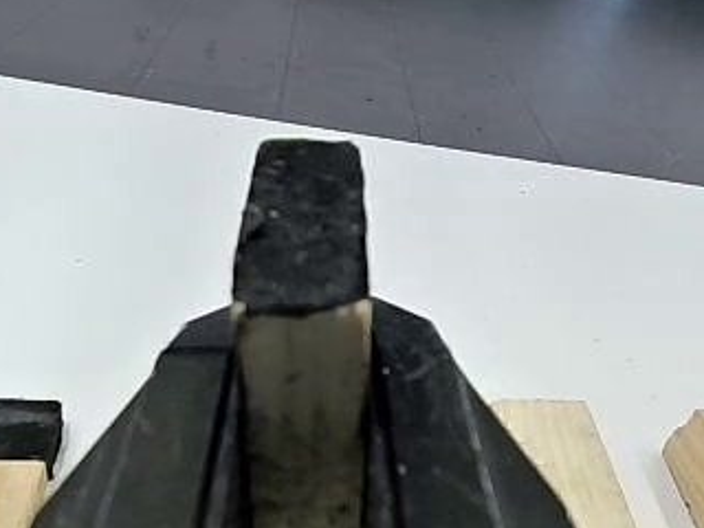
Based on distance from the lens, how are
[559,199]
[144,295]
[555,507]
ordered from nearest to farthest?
[555,507]
[144,295]
[559,199]

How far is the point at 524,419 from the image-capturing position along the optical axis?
223 millimetres

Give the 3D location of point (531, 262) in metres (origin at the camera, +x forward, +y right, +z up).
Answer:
(0.343, 0.091, 0.000)

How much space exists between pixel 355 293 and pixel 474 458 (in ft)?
0.06

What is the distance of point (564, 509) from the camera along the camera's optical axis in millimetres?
62

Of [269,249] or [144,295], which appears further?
[144,295]

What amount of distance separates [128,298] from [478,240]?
18.0 cm

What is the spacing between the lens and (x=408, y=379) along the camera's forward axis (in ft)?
0.24

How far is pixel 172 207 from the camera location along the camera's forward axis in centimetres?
32.4

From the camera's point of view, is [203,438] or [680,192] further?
[680,192]

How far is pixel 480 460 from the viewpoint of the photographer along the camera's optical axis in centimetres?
6.4

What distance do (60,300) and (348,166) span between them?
211 millimetres

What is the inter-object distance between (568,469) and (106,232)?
0.21 metres

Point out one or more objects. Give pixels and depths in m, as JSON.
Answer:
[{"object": "crossbar", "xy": [300, 474], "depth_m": 0.073}]

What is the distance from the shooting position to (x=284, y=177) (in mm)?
81

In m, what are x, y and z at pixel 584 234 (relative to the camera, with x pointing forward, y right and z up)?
(0.378, 0.129, 0.016)

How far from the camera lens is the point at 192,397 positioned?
0.07 metres

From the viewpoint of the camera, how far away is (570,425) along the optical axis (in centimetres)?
22.4
